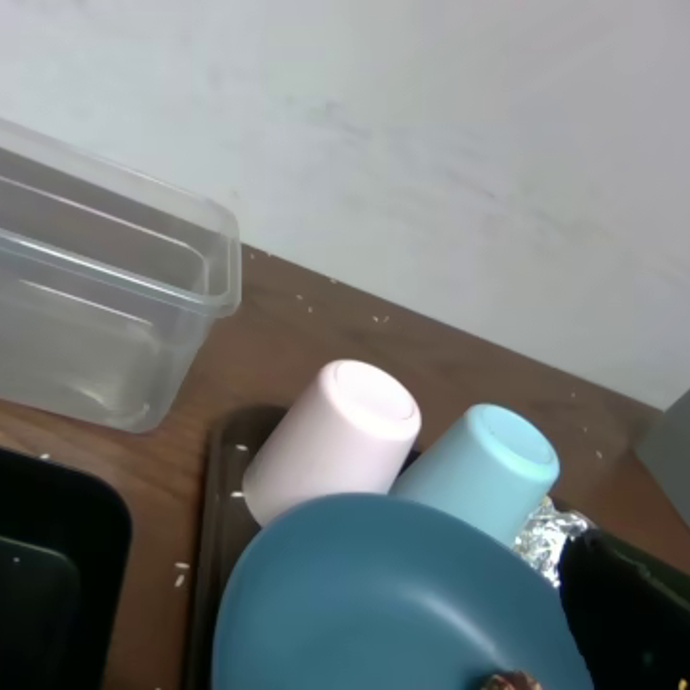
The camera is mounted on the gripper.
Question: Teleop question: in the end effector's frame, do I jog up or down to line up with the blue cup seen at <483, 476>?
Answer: Down.

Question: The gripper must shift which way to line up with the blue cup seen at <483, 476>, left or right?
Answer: Right!

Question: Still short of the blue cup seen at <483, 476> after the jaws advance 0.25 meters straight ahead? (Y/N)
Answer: N.

